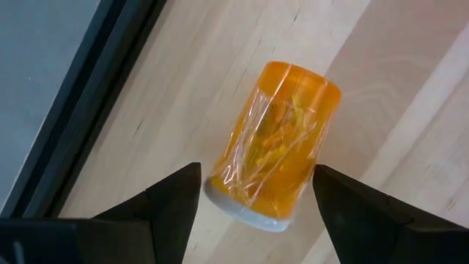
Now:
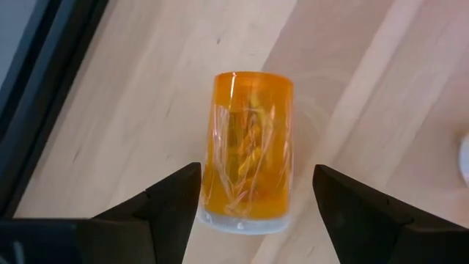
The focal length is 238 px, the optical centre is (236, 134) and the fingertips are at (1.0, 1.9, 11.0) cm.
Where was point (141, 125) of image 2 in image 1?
[207, 102]
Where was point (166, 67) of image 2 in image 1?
[237, 43]
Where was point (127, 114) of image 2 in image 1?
[193, 90]
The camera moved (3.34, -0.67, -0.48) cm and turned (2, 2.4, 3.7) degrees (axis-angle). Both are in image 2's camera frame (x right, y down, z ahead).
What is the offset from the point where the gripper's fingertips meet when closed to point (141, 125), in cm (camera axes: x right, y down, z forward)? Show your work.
In image 1: (207, 102)
Lens distortion: small
Without the rotation = (207, 102) rotated by (-2, -2.4, -3.7) degrees = (195, 113)
Parallax in x = 195 - 141 = 54 px
Pixels from centre = 195 - 236 = -41 px
Depth = (focal length · move right - pixels from centre · move ahead) / parallax = (238 · 3.34 - (-41) · (-0.48)) / 54 = (794.92 - 19.68) / 54 = 775.24 / 54 = 14.4 cm
Right of the camera = (x - centre x) · depth / focal length = (141 - 236) · 14.4 / 238 = -5.7 cm
Down from the camera = (y - centre y) · depth / focal length = (125 - 134) · 14.4 / 238 = -0.5 cm
From the fingertips = (right, down, depth) - fingertips = (-5.7, -0.5, 14.4) - (1.0, 1.9, 11.0) = (-6.7, -2.4, 3.4) cm
Would closing now pinch that exact spot? no
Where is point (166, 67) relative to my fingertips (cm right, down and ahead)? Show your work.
In image 1: (237, 43)
Lens distortion: small
Without the rotation = (237, 43) rotated by (-2, -2.4, -3.7) degrees = (222, 53)
Parallax in x = 222 - 166 = 56 px
Pixels from centre = 222 - 236 = -14 px
Depth = (focal length · move right - pixels from centre · move ahead) / parallax = (238 · 3.34 - (-14) · (-0.48)) / 56 = (794.92 - 6.72) / 56 = 788.2 / 56 = 14.1 cm
Right of the camera = (x - centre x) · depth / focal length = (166 - 236) · 14.1 / 238 = -4.1 cm
Down from the camera = (y - centre y) · depth / focal length = (67 - 134) · 14.1 / 238 = -4.0 cm
From the fingertips = (right, down, depth) - fingertips = (-4.1, -4.0, 14.1) - (1.0, 1.9, 11.0) = (-5.1, -5.9, 3.1) cm
Would closing now pinch that exact spot? no
